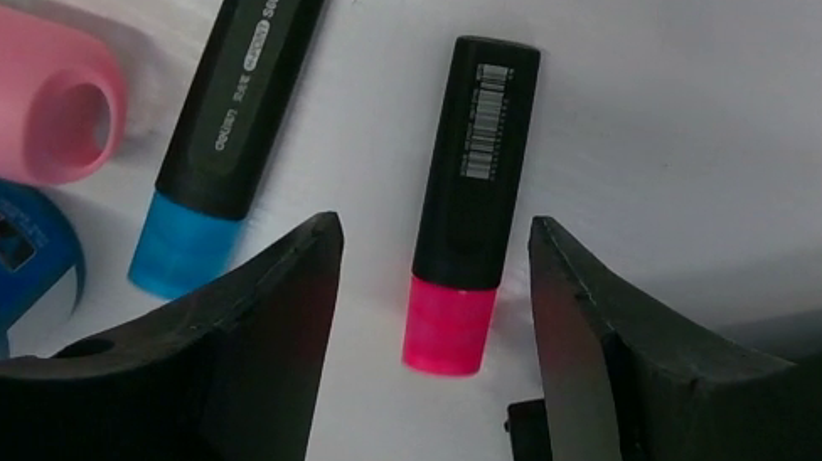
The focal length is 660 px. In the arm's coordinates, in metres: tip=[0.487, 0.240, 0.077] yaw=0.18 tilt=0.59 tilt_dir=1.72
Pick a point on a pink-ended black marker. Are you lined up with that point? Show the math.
Pink-ended black marker: pixel (482, 133)
Going straight down, the gripper lands at: (434, 171)
Error right in the image ≈ 0.013 m
Error up in the image ≈ 0.012 m
Image right, in the arm's axes = (cos(yaw), sin(yaw)) = (cos(0.18), sin(0.18)) = (0.984, 0.179)
Image up, in the arm's axes = (-sin(yaw), cos(yaw)) = (-0.179, 0.984)
Move = error right · image right + error up · image up = 0.013 · (0.984, 0.179) + 0.012 · (-0.179, 0.984) = (0.011, 0.014) m
Target = tip + move = (0.487, 0.240) + (0.011, 0.014) = (0.498, 0.254) m
Distance to move = √(0.011² + 0.014²) = 0.018 m
Lined up (within 0.02 m)? 0.018 < 0.02, so yes
